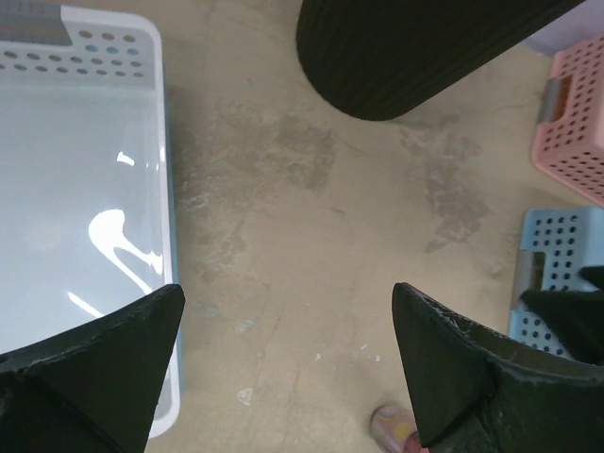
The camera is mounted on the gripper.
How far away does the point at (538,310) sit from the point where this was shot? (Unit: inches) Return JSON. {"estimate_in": 11.9}
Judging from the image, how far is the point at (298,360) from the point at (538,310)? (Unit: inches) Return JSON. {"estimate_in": 9.1}
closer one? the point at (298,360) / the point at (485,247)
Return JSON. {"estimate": "point at (298,360)"}
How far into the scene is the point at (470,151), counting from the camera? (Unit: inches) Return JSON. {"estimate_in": 19.3}
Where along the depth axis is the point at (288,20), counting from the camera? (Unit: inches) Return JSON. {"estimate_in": 17.2}
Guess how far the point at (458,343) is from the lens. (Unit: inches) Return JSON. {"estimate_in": 3.4}
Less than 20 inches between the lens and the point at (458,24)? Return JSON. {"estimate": true}
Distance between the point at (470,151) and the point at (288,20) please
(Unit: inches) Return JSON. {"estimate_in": 11.4}
